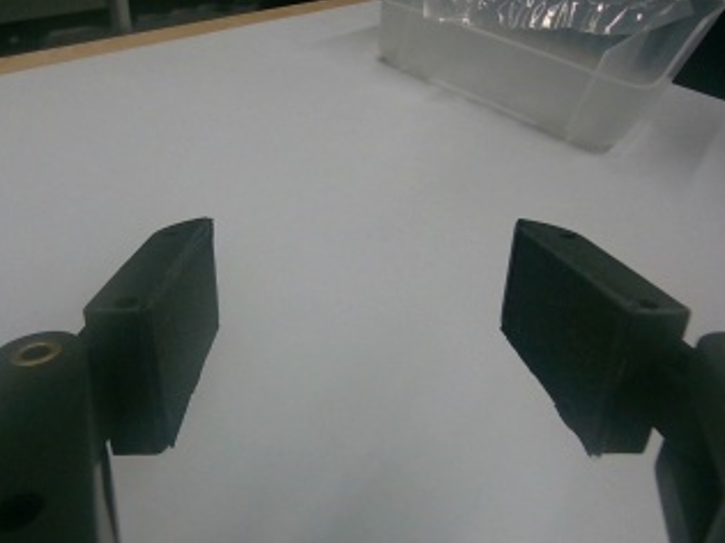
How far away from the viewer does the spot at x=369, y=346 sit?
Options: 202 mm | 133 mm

202 mm

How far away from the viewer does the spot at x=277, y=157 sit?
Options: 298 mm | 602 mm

298 mm

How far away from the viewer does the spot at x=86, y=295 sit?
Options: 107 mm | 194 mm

194 mm

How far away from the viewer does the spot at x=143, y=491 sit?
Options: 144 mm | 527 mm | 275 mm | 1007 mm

144 mm

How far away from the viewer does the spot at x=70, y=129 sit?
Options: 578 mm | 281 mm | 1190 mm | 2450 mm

281 mm

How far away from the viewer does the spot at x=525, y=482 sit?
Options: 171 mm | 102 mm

171 mm

